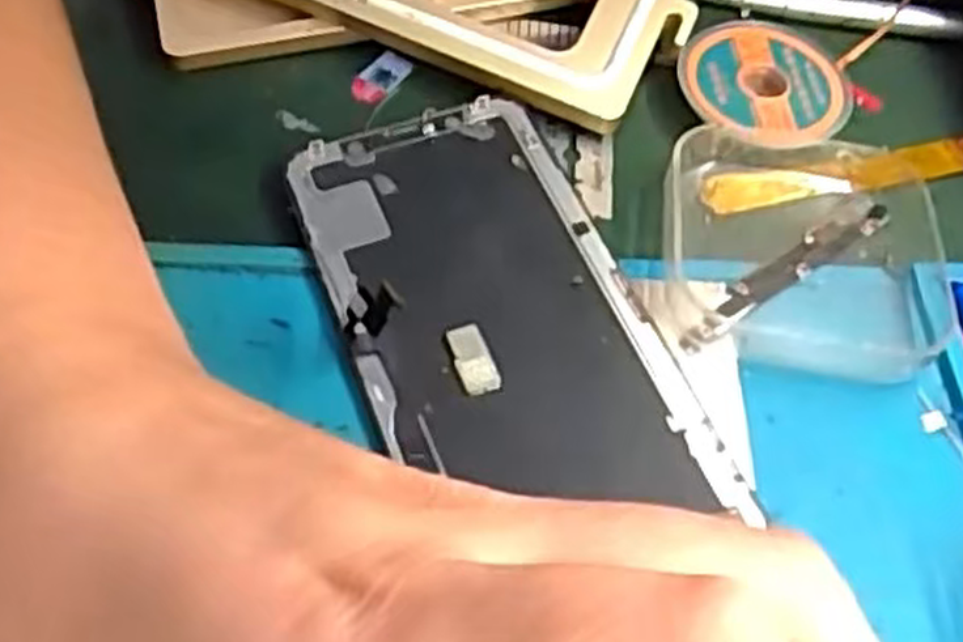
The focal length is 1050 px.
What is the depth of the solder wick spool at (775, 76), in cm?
28.6
